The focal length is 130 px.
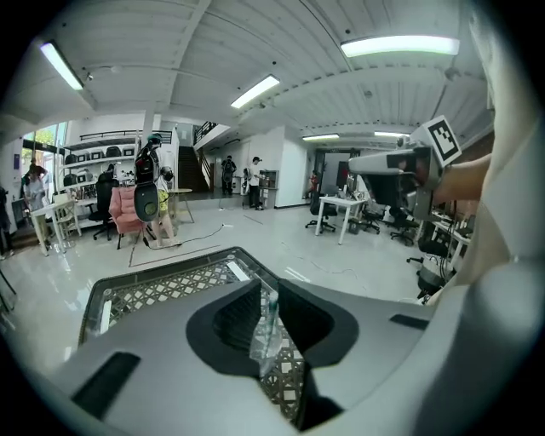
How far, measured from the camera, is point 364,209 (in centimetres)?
315.2

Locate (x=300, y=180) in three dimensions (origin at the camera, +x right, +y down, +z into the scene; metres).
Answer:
(1.061, -1.440, 4.695)

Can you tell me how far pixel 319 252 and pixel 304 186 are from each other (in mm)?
3623

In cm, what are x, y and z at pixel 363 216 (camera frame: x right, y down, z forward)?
(254.9, -3.5, 315.9)

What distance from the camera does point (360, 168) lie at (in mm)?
170

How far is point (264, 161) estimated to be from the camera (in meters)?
4.237

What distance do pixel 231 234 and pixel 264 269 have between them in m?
1.834

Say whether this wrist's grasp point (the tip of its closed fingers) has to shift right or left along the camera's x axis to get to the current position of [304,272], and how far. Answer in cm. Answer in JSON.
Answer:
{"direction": "right", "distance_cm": 37.3}

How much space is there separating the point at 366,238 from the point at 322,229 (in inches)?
41.89

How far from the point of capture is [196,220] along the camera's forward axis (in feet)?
8.770

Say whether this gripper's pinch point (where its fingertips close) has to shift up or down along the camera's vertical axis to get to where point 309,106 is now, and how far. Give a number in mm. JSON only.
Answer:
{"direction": "up", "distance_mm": 2643}

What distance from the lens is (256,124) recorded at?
3480 mm

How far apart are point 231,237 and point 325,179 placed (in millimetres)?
5221

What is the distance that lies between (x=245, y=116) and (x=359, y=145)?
391.0 centimetres

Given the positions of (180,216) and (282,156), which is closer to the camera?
(180,216)

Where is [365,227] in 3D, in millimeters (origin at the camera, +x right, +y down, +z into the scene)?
(2634, 278, 3144)

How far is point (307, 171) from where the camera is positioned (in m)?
4.844

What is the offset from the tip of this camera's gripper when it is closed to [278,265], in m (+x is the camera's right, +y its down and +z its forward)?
(0.074, 0.527, 1.404)

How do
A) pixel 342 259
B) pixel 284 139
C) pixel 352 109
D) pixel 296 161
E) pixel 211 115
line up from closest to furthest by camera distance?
pixel 342 259 → pixel 352 109 → pixel 211 115 → pixel 284 139 → pixel 296 161

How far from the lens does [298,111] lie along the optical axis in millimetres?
2676

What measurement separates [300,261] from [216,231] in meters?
1.562

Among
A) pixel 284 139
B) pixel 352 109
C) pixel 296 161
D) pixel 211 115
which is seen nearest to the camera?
pixel 352 109

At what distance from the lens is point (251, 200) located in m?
4.195

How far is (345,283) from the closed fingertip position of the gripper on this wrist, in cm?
156.6

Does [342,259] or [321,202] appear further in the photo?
[321,202]

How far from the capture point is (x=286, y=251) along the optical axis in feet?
5.987

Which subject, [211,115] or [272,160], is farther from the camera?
[272,160]
